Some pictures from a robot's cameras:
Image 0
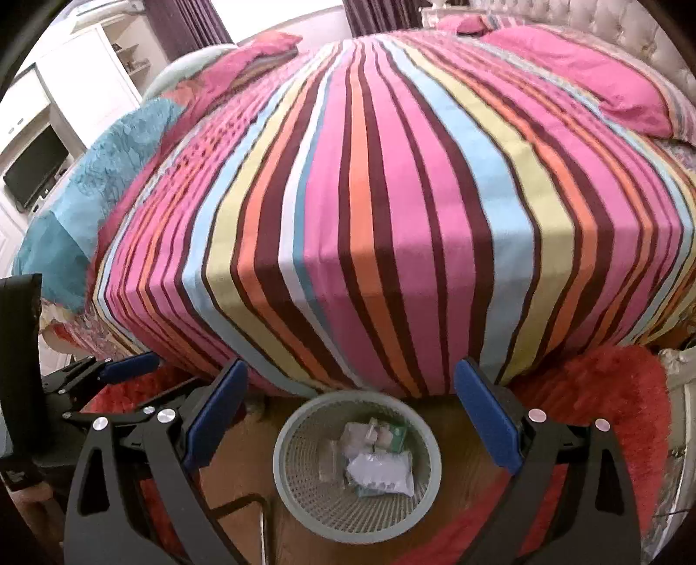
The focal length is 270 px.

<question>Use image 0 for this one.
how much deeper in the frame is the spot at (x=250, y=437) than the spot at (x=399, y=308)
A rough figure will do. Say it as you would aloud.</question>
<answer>fifteen inches</answer>
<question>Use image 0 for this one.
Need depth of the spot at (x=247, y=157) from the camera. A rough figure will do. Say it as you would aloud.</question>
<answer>eleven inches</answer>
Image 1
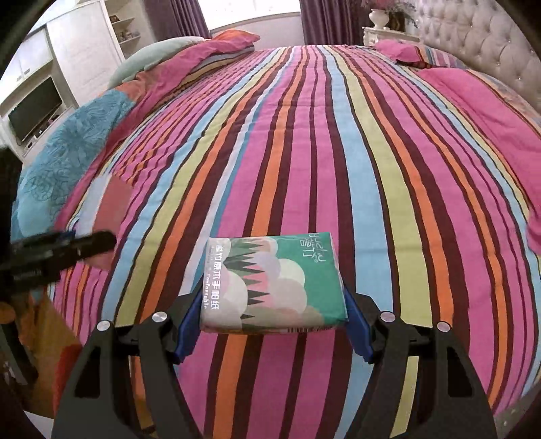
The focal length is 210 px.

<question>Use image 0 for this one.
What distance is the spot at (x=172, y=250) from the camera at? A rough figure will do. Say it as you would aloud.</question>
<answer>ten inches</answer>
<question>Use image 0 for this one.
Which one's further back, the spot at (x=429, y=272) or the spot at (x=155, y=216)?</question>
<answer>the spot at (x=155, y=216)</answer>
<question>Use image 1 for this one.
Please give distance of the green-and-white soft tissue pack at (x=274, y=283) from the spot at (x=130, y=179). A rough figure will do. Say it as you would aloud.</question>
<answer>fourteen inches</answer>
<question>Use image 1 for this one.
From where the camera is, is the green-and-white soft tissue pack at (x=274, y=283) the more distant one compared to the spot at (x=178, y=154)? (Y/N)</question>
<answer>N</answer>
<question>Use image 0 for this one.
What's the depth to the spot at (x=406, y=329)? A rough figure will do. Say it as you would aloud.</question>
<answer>nine inches</answer>
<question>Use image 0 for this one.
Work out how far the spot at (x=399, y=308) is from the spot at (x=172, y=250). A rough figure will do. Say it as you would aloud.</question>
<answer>ten inches</answer>
